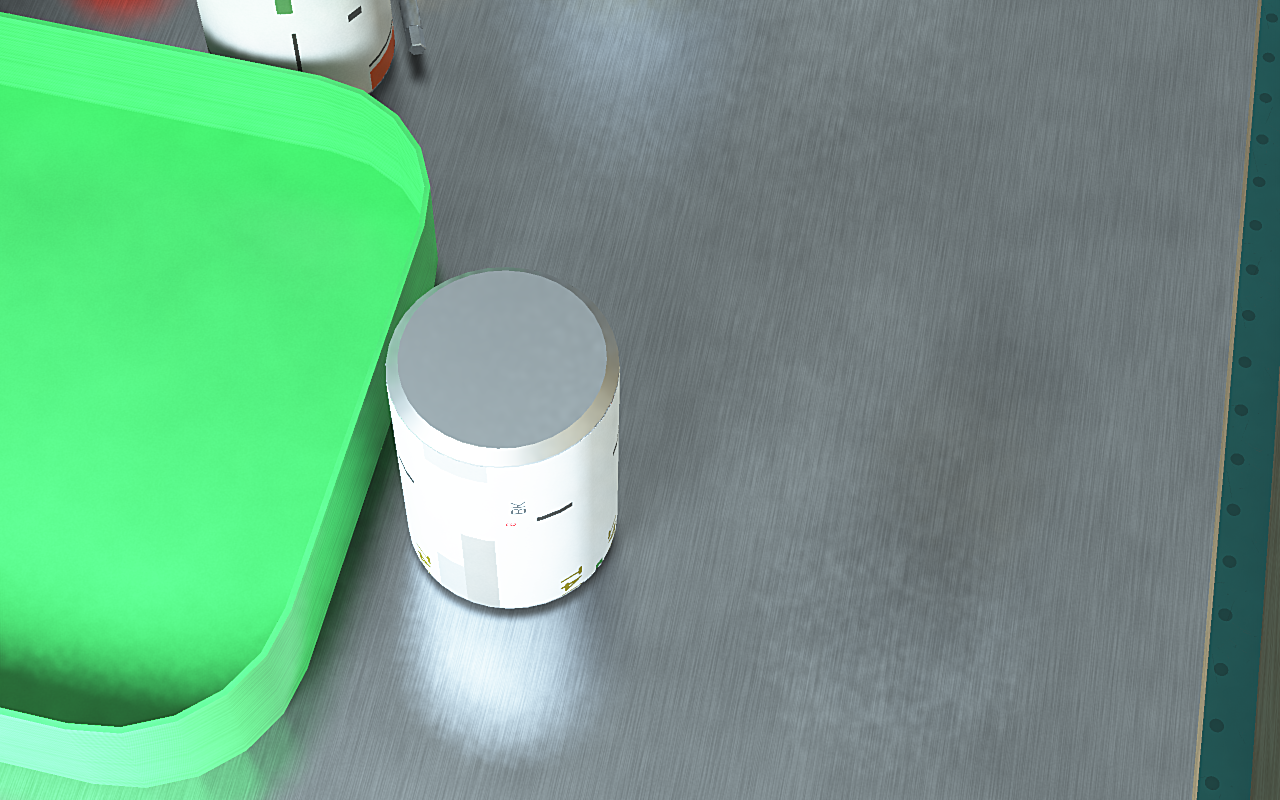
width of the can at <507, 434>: 0.072 meters
